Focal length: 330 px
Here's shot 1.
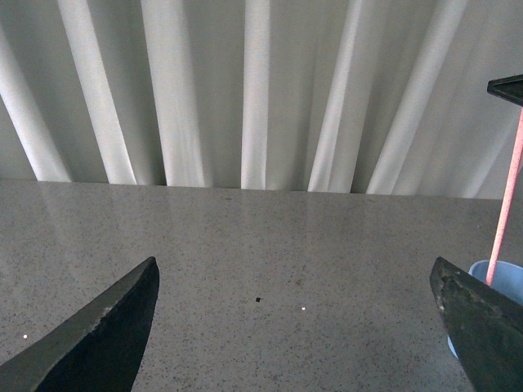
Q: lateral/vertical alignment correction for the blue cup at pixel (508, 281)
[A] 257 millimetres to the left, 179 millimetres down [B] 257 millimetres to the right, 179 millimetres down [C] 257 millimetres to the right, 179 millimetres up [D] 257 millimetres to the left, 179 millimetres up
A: [B]
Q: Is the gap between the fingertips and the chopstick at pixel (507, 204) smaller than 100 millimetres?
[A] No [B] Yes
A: [A]
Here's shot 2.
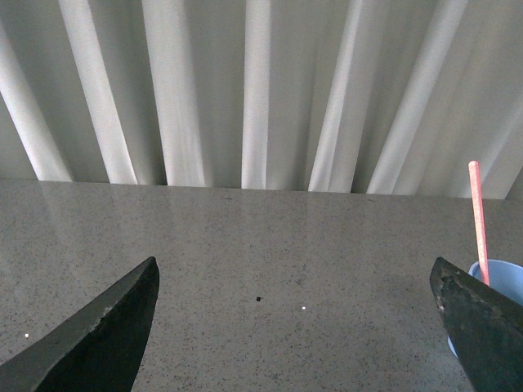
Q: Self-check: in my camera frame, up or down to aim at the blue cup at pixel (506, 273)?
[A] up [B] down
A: [B]
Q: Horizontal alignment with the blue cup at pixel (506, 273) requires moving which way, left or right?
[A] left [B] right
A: [B]
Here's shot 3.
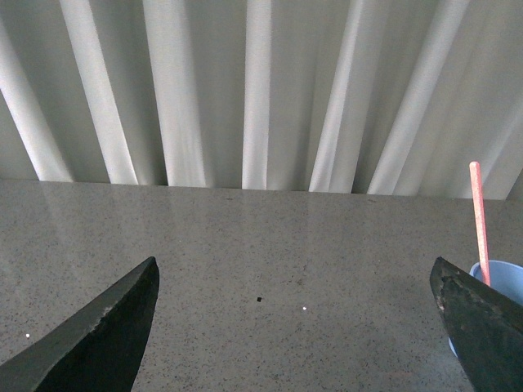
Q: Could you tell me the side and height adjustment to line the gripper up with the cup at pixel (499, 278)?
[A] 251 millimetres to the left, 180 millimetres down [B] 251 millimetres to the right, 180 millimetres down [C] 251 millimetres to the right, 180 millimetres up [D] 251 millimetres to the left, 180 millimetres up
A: [B]
